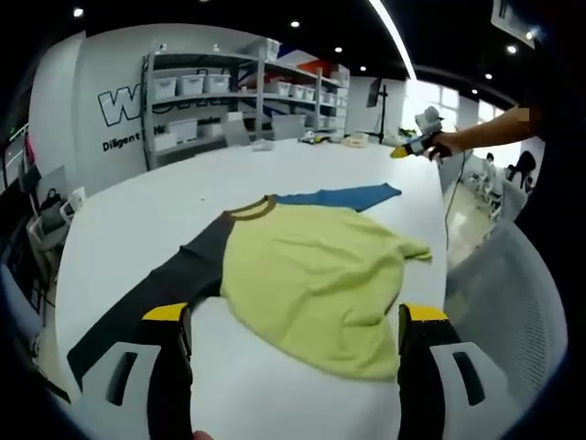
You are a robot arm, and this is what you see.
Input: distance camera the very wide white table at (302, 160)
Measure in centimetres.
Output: About 89.2 centimetres
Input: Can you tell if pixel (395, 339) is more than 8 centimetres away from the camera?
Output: Yep
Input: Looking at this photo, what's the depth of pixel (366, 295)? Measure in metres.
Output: About 0.249 metres
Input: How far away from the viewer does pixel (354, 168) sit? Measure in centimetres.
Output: About 83.5 centimetres
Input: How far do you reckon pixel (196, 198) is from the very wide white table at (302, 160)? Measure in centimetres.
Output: About 54.7 centimetres
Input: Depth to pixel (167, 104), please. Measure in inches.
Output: About 69.9 inches
